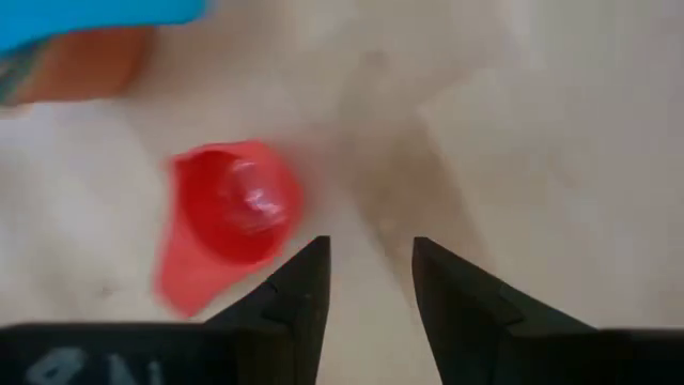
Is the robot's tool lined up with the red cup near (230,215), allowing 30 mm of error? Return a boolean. false
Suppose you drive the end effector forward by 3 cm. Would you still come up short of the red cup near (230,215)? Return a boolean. true
